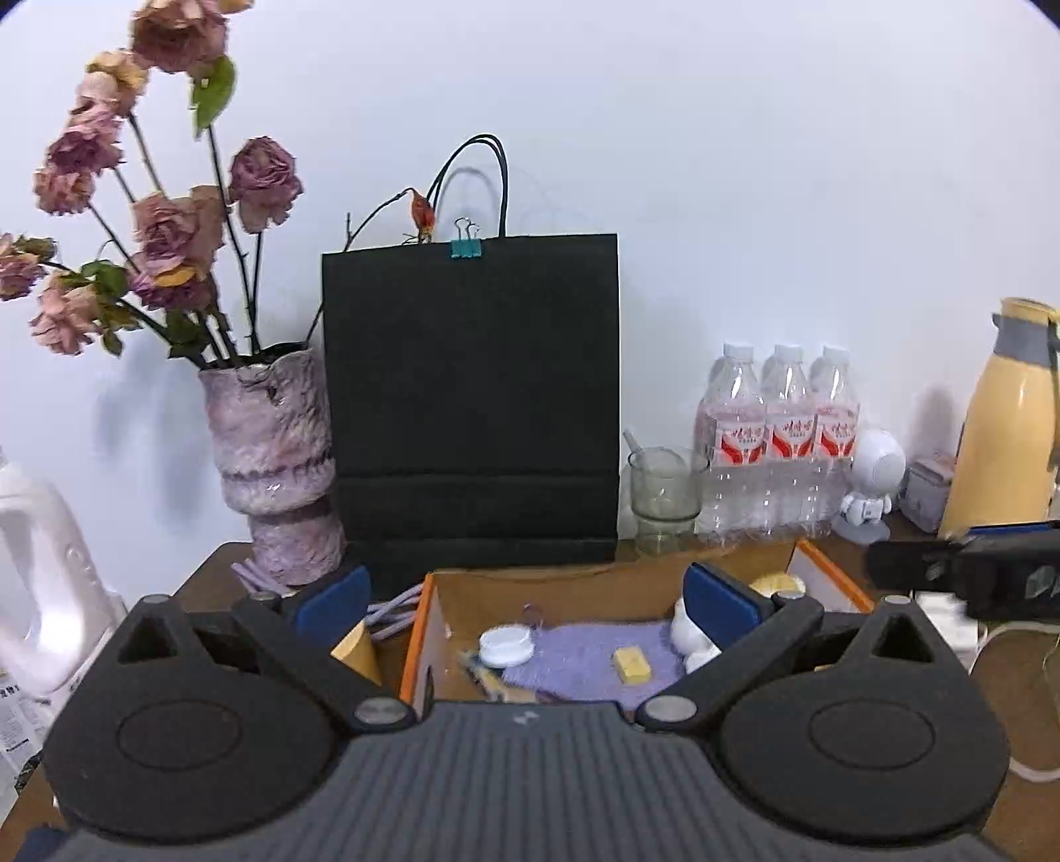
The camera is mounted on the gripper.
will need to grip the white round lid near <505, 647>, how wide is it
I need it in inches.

Approximately 1.7 in.

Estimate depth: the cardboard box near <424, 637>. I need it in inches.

I'd say 12.5 in.

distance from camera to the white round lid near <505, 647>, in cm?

33.6 cm, roughly.

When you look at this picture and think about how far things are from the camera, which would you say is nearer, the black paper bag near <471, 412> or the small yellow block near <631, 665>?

The small yellow block, it seems.

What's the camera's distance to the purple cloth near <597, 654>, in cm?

I'd estimate 36.1 cm.

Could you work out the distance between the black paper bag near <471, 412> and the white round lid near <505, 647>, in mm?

About 191 mm apart.

